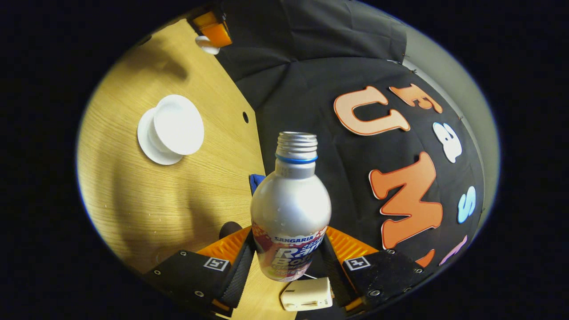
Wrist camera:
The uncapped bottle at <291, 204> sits 78 mm from the camera.
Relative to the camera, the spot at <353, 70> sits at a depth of 484 mm.
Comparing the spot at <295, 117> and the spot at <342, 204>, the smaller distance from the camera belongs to the spot at <342, 204>.
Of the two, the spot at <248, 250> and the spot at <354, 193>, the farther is the spot at <354, 193>.
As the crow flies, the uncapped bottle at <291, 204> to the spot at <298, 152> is 34 mm.
